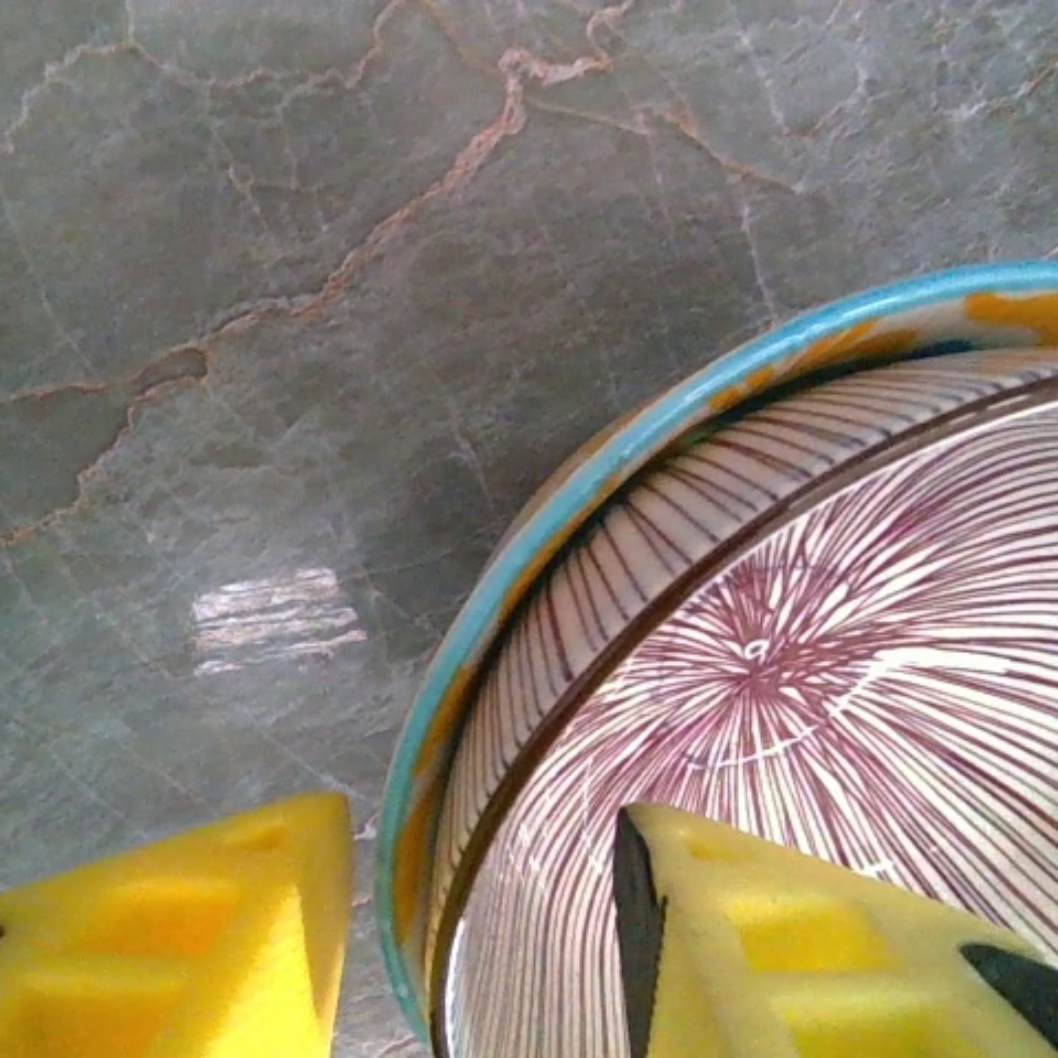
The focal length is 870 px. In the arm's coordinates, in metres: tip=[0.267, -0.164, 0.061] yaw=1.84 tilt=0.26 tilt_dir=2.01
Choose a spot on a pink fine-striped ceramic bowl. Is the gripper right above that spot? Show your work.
Pink fine-striped ceramic bowl: pixel (869, 629)
Going straight down, the gripper lands at: (403, 628)
Offset right in the image ≈ 0.066 m
Offset up in the image ≈ 0.003 m
Image right, in the arm's axes = (cos(yaw), sin(yaw)) = (cos(1.84), sin(1.84)) = (-0.266, 0.964)
Image up, in the arm's axes = (-sin(yaw), cos(yaw)) = (-0.964, -0.266)
Move = offset right · image right + offset up · image up = 0.066 · (-0.266, 0.964) + 0.003 · (-0.964, -0.266) = (-0.020, 0.063) m
Goal = tip + move = (0.267, -0.164) + (-0.020, 0.063) = (0.247, -0.101) m
Length of the move = √((-0.020)² + 0.063²) = 0.066 m
Lined up (within 0.02 m)? 0.066 ≥ 0.02, so no
